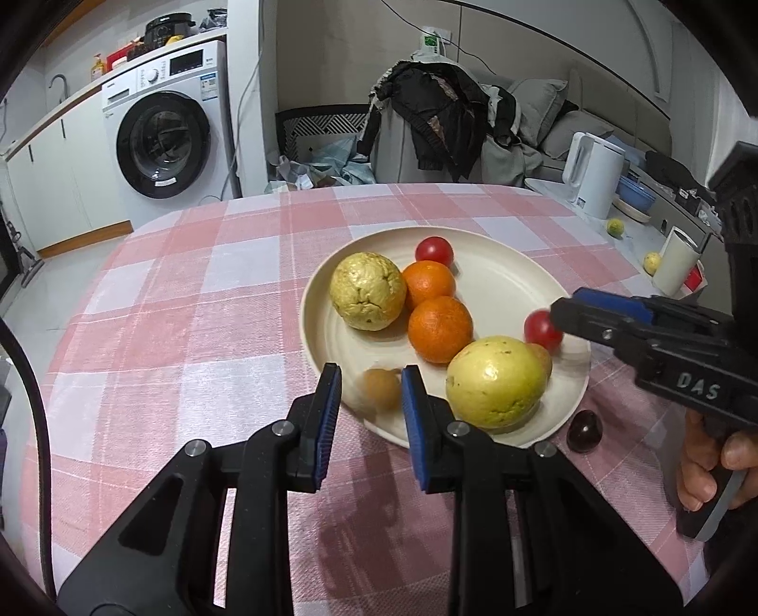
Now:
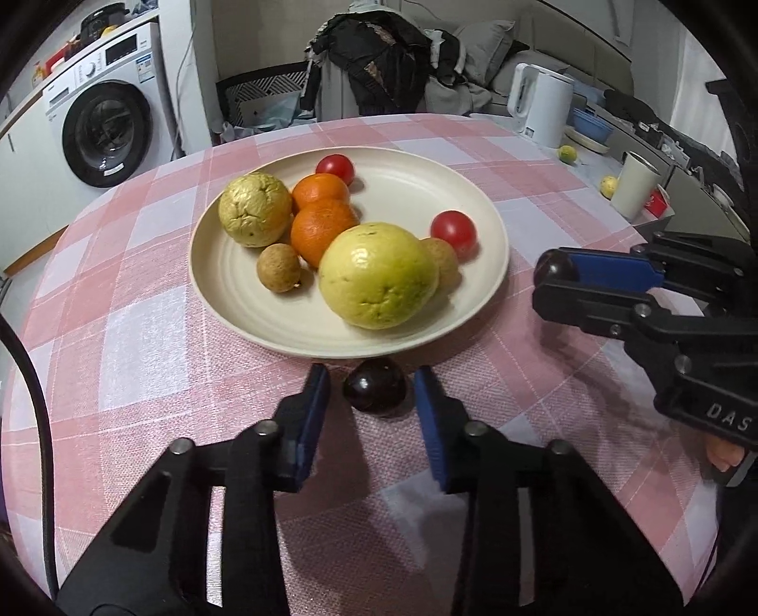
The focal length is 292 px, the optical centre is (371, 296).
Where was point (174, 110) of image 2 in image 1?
[233, 134]
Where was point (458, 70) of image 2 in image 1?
[514, 130]
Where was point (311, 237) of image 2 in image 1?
[436, 337]
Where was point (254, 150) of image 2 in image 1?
[336, 207]
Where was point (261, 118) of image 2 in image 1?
[316, 155]
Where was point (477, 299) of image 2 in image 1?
[566, 405]
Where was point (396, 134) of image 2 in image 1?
[474, 210]
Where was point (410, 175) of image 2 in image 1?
[500, 265]
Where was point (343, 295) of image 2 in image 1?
[477, 405]
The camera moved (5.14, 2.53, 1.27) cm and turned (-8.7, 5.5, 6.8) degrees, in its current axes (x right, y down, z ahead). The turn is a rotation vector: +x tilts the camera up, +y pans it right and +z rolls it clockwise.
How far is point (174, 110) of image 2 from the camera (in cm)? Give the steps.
Match in image 1: (233, 134)
Lens distortion: too large to triangulate
Estimated depth: about 75.6 cm
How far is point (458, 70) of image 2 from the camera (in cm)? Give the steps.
Match in image 1: (514, 130)
Lens distortion: too large to triangulate
Estimated depth: about 82.5 cm
